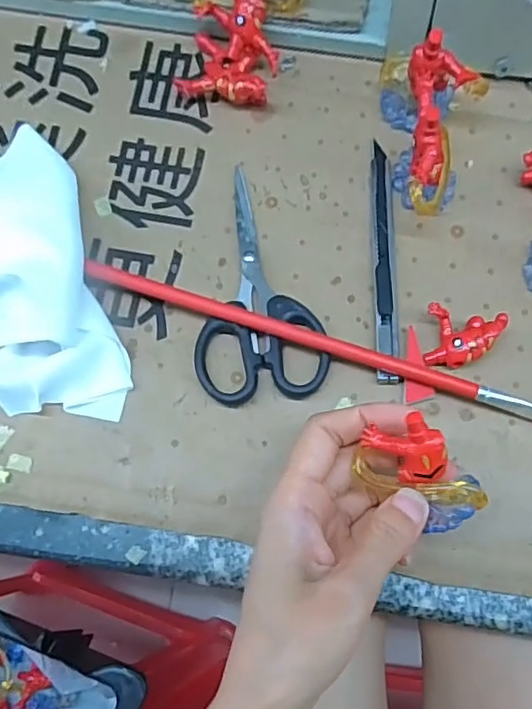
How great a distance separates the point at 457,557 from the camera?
260 mm

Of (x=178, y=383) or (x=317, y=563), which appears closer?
(x=317, y=563)

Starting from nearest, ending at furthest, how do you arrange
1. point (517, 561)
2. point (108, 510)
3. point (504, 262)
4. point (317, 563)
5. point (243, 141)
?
point (317, 563), point (517, 561), point (108, 510), point (504, 262), point (243, 141)

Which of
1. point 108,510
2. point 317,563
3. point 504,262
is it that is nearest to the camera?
point 317,563

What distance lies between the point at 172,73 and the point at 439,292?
0.639 ft

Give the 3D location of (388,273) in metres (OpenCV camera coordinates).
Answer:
(0.064, -0.038, 0.311)

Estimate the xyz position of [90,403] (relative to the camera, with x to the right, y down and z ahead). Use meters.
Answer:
(-0.086, 0.028, 0.299)

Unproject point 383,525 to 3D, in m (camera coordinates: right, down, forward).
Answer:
(0.046, 0.067, 0.215)

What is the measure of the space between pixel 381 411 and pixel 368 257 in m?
0.11

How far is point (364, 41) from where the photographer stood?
361mm

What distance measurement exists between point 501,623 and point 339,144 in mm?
268

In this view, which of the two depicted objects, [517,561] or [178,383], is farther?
[178,383]

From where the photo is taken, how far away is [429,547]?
10.34 inches

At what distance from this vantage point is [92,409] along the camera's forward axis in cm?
29.9

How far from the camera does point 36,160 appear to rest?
34.8 centimetres

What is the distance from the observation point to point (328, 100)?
1.184ft

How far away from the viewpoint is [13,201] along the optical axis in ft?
1.10

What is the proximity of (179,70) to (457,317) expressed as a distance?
21.0cm

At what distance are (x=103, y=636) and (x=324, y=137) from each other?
870 mm

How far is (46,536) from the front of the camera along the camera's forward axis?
0.29m

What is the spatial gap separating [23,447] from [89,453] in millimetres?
34

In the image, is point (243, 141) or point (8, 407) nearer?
point (8, 407)

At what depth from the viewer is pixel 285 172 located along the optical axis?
34.6cm
